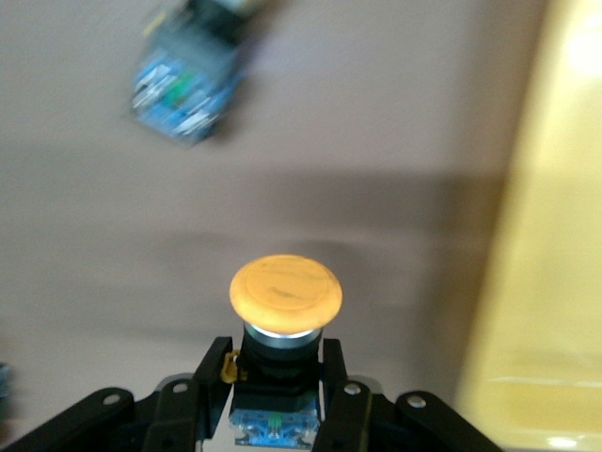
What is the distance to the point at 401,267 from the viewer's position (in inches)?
8.07

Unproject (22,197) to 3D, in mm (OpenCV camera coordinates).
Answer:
(-154, -17, 197)

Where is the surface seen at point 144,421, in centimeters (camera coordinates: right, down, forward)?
(-4.7, 5.8, 10.8)

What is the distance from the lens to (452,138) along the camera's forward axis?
0.599ft

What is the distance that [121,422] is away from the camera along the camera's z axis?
10.3cm

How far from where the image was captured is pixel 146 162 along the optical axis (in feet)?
0.625

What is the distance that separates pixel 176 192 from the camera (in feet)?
0.641

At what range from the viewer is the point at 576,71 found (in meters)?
0.172

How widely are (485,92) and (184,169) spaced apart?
156 mm

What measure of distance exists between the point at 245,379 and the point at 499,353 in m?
0.170

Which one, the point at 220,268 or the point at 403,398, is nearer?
the point at 403,398

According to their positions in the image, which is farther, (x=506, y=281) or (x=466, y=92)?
(x=506, y=281)

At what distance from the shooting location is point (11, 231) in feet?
0.667

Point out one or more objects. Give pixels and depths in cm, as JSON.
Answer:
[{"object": "orange-yellow cap", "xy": [284, 293], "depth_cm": 12.0}]

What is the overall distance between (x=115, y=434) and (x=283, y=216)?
12.4cm

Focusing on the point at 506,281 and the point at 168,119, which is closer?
the point at 168,119

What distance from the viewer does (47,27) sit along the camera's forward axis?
171 mm

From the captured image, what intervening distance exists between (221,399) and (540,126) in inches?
7.61
